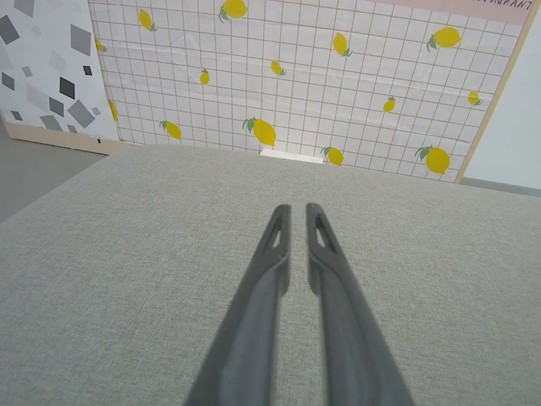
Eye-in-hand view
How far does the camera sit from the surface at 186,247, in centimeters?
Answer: 26.4 cm
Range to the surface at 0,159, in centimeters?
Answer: 110.2 cm
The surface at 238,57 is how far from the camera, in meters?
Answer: 0.833 m
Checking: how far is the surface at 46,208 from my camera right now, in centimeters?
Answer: 32.3 cm
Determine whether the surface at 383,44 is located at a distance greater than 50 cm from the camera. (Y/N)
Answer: Y
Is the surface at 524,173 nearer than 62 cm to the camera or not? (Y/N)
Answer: N
